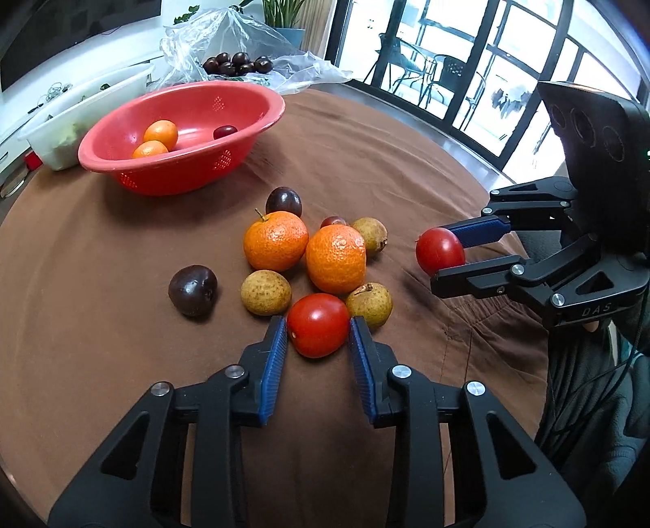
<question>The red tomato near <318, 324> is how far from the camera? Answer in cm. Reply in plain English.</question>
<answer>The range from the camera to the red tomato near <318, 324> is 11.2 cm.</answer>
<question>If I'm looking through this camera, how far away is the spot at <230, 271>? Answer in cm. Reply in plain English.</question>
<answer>The spot at <230, 271> has a depth from the camera of 15.0 cm.</answer>
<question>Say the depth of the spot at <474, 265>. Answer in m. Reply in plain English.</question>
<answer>The spot at <474, 265> has a depth from the camera of 0.112 m.</answer>
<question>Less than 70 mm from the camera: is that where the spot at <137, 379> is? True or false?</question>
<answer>False.</answer>
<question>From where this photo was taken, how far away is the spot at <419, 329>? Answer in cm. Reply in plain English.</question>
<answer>The depth of the spot at <419, 329> is 14.7 cm.</answer>
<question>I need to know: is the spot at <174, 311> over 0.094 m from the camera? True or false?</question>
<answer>True.</answer>
